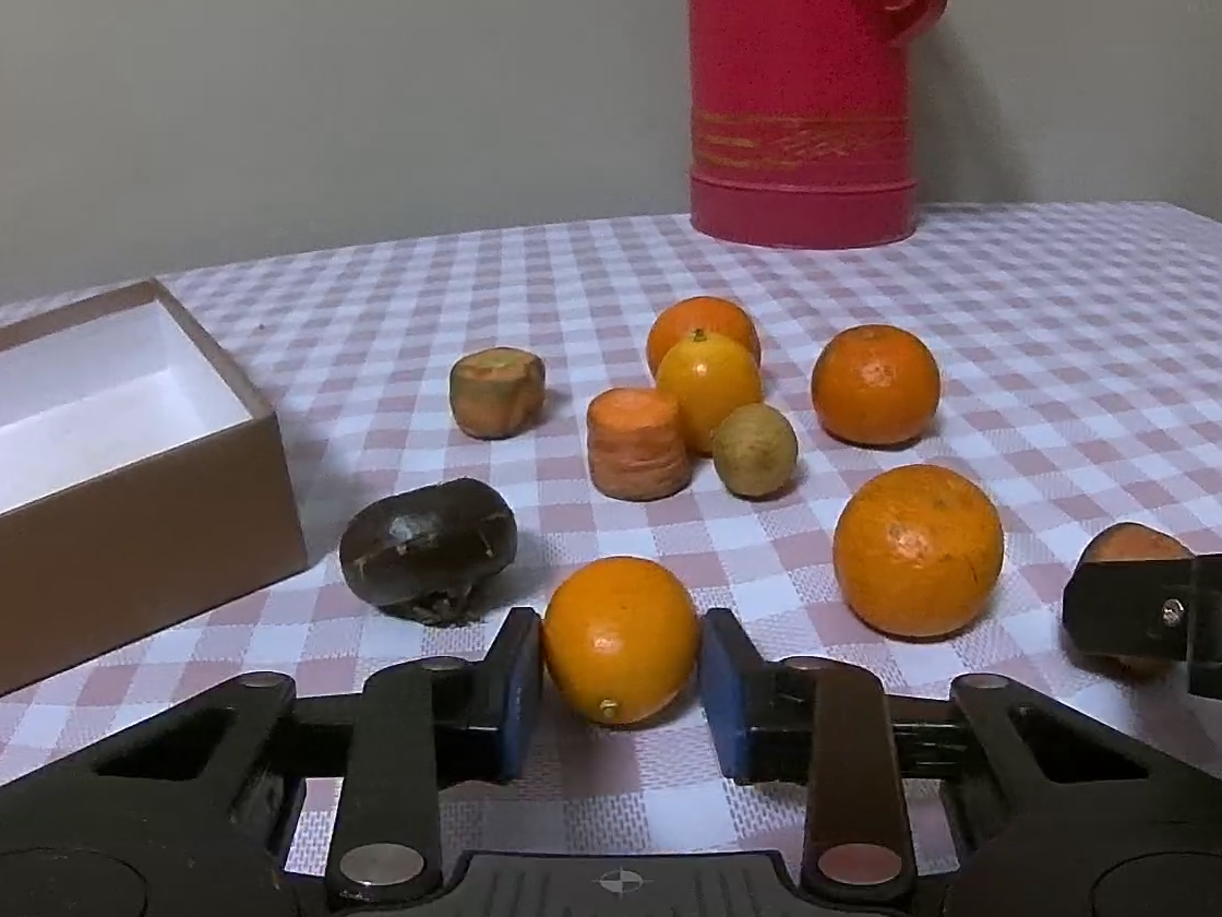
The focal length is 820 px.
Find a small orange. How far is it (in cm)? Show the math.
Position in the image: (619, 626)
Opposite edges: (620, 557), (620, 724)
Size in pixels = 724 - 557 = 167 px
True size: about 3.3 cm
Depth = focal length * true size / size in pixels = 820 * 3.3 / 167 = 16.2 cm
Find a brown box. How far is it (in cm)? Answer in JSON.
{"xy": [116, 498], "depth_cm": 16.5}
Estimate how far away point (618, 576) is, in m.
0.157
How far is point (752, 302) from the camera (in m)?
0.387
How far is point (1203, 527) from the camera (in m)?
0.195
